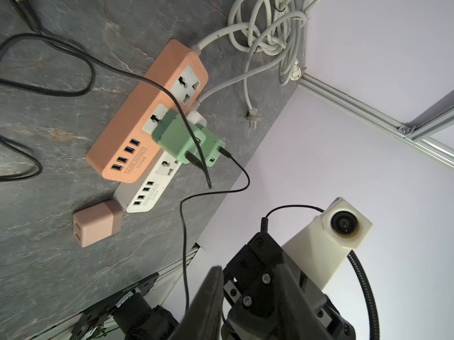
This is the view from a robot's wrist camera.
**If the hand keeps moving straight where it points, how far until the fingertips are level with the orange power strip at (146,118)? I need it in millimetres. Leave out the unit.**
141

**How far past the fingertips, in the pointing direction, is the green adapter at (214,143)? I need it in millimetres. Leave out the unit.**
184

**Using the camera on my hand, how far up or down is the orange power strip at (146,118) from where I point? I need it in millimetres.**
41 up

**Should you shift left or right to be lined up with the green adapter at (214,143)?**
left

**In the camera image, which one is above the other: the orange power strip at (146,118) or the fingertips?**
The orange power strip at (146,118).

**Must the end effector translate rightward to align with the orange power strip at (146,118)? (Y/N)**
N.

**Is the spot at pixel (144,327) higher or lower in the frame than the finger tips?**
Lower.

